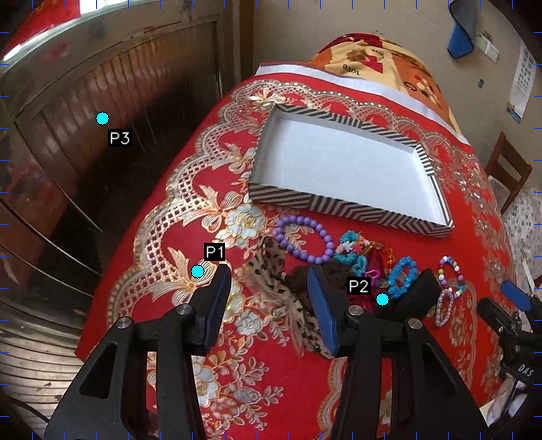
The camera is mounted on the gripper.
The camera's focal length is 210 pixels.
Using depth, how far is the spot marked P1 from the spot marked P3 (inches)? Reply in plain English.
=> Approximately 12.2 inches.
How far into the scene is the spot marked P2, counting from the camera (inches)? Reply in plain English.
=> Around 7.9 inches.
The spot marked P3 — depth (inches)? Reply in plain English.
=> Around 9.5 inches.
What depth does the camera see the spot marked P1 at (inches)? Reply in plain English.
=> Somewhere near 9.0 inches.
